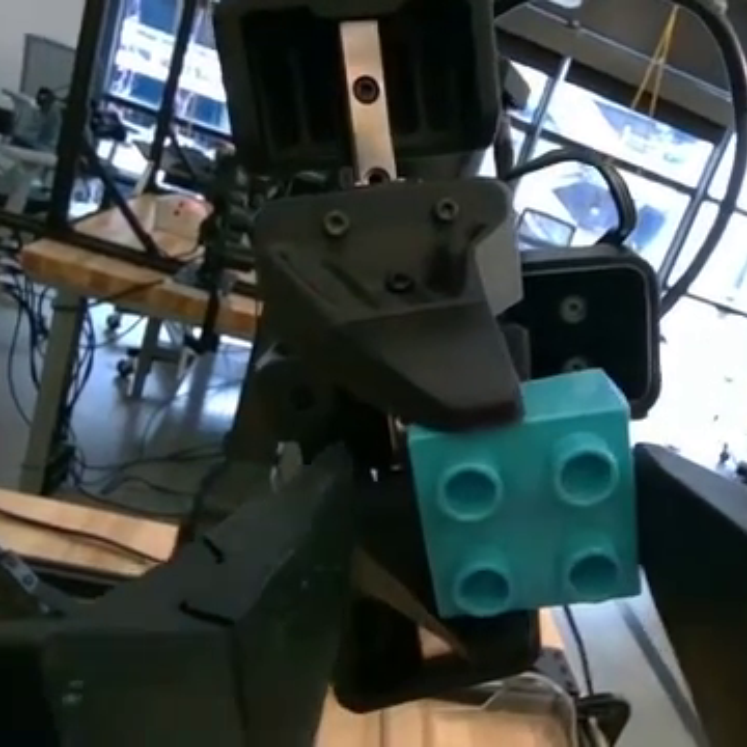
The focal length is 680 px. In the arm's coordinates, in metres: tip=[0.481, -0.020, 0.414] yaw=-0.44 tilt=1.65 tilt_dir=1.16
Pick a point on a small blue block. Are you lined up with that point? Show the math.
Small blue block: pixel (523, 484)
Going straight down, the gripper lands at: (505, 484)
Offset right in the image ≈ -0.001 m
Offset up in the image ≈ -0.015 m
Image right, in the arm's axes = (cos(yaw), sin(yaw)) = (cos(-0.44), sin(-0.44)) = (0.905, -0.426)
Image up, in the arm's axes = (-sin(yaw), cos(yaw)) = (0.426, 0.905)
Move = offset right × image right + offset up × image up = -0.001 × (0.905, -0.426) + (-0.015) × (0.426, 0.905) = (-0.007, -0.013) m
New position = tip + move = (0.481, -0.020) + (-0.007, -0.013) = (0.474, -0.033) m
Distance to move = √((-0.007)² + (-0.013)²) = 0.015 m
Lined up (within 0.02 m)? 0.015 < 0.02, so yes
